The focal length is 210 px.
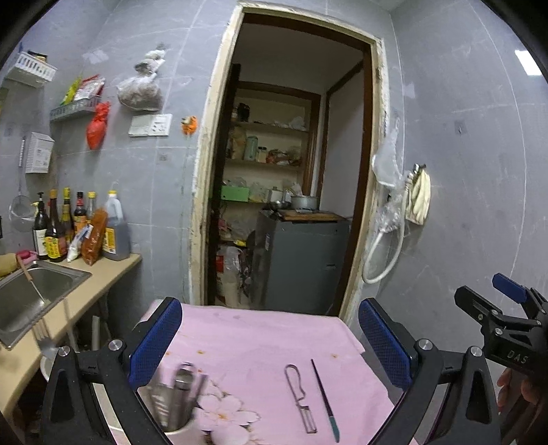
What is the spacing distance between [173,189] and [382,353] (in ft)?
2.525

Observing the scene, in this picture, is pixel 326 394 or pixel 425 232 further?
pixel 425 232

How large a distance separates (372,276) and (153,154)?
1037mm

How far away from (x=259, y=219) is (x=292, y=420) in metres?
1.391

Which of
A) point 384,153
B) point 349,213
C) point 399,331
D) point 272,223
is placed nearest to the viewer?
point 399,331

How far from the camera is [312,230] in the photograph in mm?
1199

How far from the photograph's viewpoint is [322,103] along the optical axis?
1844 mm

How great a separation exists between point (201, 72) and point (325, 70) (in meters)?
1.518

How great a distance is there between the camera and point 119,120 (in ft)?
1.979

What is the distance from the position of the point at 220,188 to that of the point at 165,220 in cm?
98.8

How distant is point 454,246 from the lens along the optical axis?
0.510m

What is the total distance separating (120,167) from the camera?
0.641 m

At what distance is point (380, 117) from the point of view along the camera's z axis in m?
0.783

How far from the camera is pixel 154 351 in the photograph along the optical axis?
66 millimetres

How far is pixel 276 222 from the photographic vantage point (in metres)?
1.147

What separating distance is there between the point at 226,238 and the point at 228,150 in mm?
820

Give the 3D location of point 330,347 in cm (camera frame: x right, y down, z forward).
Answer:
(12.2, 26.3, 38.5)

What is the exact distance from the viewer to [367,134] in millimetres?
867

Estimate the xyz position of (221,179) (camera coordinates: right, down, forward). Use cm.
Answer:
(-41.5, -34.4, 165.2)

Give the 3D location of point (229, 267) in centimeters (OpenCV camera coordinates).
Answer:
(-35.4, 36.0, 165.2)

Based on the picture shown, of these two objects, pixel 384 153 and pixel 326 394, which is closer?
pixel 326 394

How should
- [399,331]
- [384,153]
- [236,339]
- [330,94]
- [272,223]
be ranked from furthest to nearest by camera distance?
1. [330,94]
2. [272,223]
3. [384,153]
4. [236,339]
5. [399,331]

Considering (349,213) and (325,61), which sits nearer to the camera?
(349,213)
